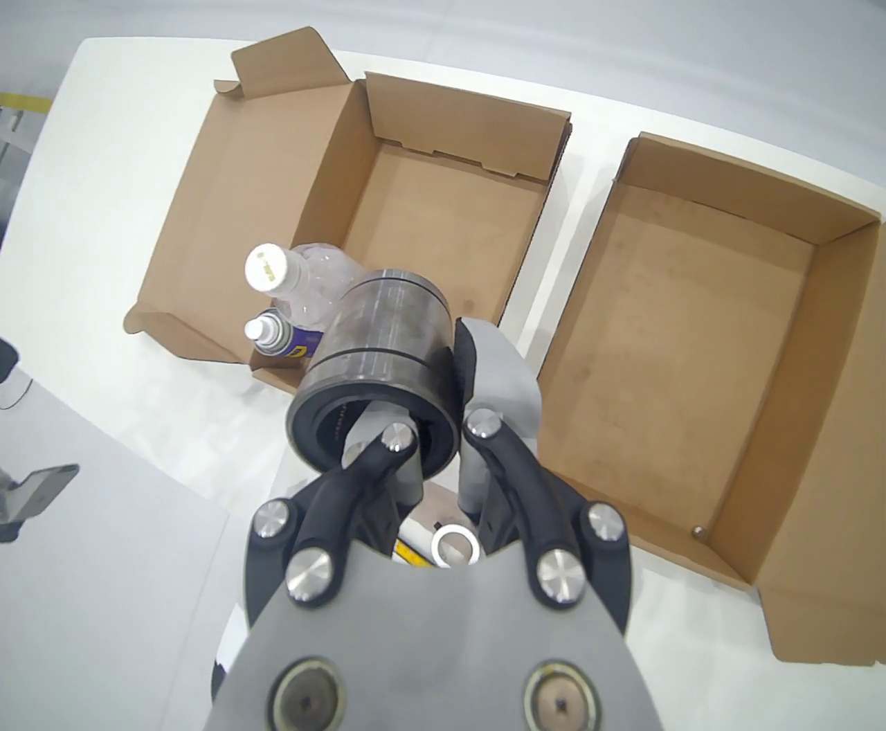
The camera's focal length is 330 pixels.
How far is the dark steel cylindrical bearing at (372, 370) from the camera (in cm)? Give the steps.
Physical span ≈ 4.6 cm
Endpoints: (308, 367), (453, 376)
Apparent span = sqrt((453 - 308)^2 + (376 - 367)^2) = 145 px
Distance from the camera = focal length * physical span / apparent span = 330 * 4.6 / 145 = 10.5 cm
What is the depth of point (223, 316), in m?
0.352
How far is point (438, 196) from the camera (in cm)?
36.2
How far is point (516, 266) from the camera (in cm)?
34.3
